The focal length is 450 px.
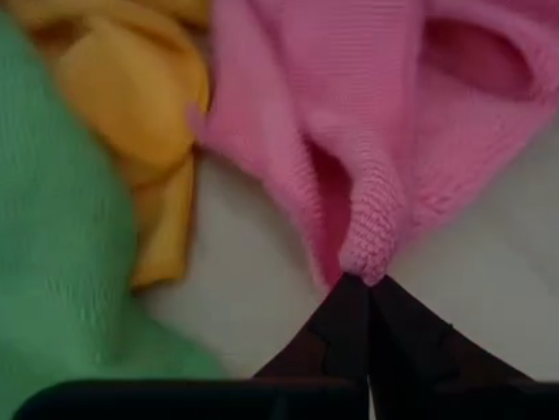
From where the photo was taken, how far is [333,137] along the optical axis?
13.6cm

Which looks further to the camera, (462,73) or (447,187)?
(462,73)

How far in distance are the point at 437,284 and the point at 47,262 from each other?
13.0cm

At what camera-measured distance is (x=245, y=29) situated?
0.529 ft

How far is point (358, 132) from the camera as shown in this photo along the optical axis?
135 mm

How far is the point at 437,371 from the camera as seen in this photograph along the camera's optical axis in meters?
0.058

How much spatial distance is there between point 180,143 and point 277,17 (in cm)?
5.8

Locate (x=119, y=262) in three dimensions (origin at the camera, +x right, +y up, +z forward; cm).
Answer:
(-5.3, -1.8, 15.5)

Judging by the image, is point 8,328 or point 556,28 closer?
point 8,328

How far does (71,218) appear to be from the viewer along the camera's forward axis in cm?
14.6

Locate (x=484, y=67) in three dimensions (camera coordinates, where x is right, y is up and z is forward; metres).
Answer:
(0.082, 0.057, 0.170)

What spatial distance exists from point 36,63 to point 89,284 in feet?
0.245

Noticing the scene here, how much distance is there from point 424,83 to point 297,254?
0.086m

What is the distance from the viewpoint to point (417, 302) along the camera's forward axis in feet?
0.271

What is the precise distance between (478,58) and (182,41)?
11.9cm

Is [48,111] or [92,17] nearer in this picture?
[48,111]

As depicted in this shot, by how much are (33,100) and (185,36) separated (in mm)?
67

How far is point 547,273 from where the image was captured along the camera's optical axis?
0.506 feet

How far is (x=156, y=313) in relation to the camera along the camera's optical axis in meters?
0.164

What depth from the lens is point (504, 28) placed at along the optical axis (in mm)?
160

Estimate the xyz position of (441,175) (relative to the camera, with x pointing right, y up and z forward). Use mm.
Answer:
(58, 12, 153)
